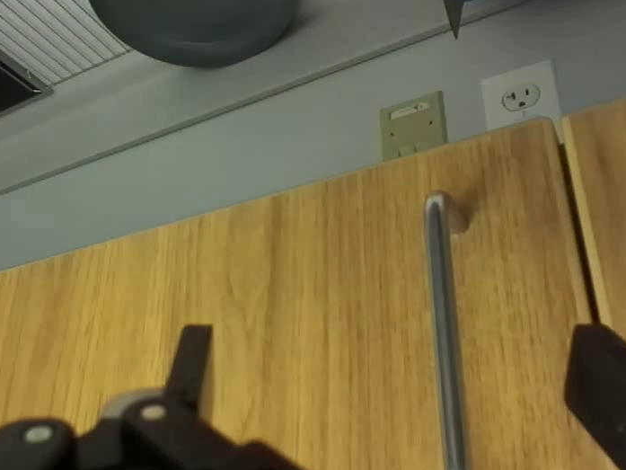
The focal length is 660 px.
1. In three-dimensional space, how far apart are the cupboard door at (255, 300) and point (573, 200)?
125 mm
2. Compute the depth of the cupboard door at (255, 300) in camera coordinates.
271 mm
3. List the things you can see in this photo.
A wooden door with a metal bar handle, part of another wooden panel, a white electrical outlet, a beige wall plate, a dark rounded object, a ridged light-colored surface and black gripper parts.
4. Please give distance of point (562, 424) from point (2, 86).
987 mm
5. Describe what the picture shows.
A tilted close-up view shows a light wood-grain door with a metal bar handle in front of a gray wall with an outlet and a beige wall plate, with black gripper parts at the lower edges.
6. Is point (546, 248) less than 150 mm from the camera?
No
